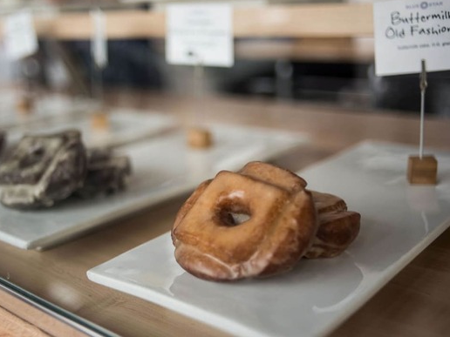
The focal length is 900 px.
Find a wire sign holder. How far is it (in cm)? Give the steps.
Position in the image: (422, 161)
Edge pixels: (422, 183), (423, 59)
Apparent size = √((423 − 422)² + (183 − 59)²) = 124 px
Physical size ≈ 10.2 cm
Distance from the camera = focal length × physical size / apparent size = 900 × 10.2 / 124 = 74.0 cm
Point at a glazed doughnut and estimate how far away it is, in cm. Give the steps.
Position in the image: (244, 225)
Edge pixels: (174, 252), (312, 200)
Apparent size = √((312 − 174)² + (252 − 200)²) = 147 px
Physical size ≈ 9.6 cm
Distance from the camera = focal length × physical size / apparent size = 900 × 9.6 / 147 = 58.8 cm
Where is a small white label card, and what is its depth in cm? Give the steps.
Position in the image: (200, 35)
Edge pixels: (167, 26), (233, 43)
Apparent size = √((233 − 167)² + (43 − 26)²) = 68 px
Physical size ≈ 7.0 cm
Distance from the camera = focal length × physical size / apparent size = 900 × 7.0 / 68 = 92.6 cm
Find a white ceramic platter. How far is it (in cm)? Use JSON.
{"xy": [141, 191], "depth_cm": 79.8}
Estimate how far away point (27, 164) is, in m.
0.76
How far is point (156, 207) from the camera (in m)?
0.78
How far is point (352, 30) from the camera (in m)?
0.79
